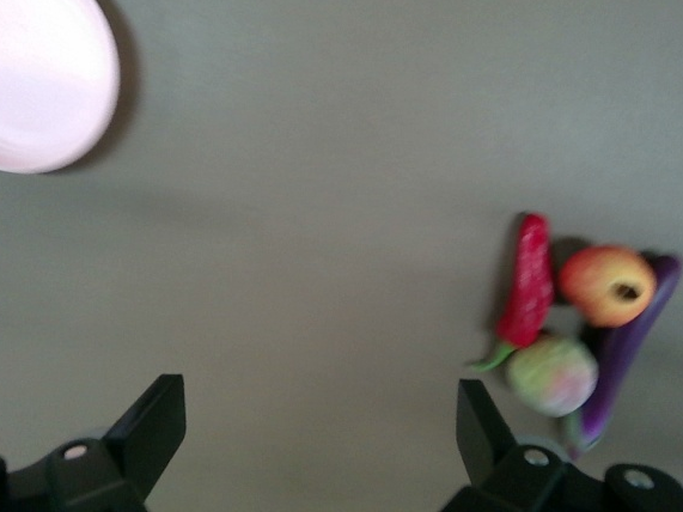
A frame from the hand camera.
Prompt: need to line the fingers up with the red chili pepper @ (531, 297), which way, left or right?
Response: Pretty sure it's right.

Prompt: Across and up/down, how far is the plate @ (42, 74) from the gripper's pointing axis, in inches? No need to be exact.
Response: To center the plate @ (42, 74) on the tool axis, the gripper moves 11 in left and 7 in up.

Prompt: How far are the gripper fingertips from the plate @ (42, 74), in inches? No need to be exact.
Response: I'd put it at 17 in.

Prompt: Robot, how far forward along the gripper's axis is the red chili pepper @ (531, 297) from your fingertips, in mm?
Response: 281 mm or so.

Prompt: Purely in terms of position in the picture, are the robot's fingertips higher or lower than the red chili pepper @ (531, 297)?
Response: In the picture, the robot's fingertips appear lower than the red chili pepper @ (531, 297).

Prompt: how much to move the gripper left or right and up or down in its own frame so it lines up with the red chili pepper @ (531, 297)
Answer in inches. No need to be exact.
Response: The gripper should go 7 in right and 1 in down.

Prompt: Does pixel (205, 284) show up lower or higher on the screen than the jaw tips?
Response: Pixel (205, 284) is higher in the picture.

